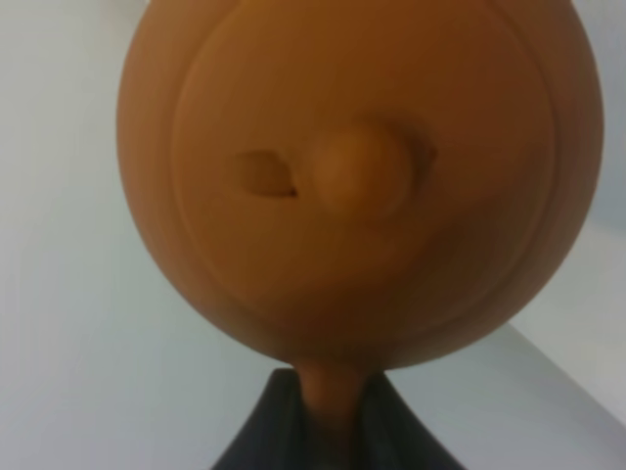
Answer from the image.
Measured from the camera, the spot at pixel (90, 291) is 13 in away.
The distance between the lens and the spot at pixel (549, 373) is 12 in.
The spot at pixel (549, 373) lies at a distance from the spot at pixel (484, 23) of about 10 in.
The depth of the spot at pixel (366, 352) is 4 in.
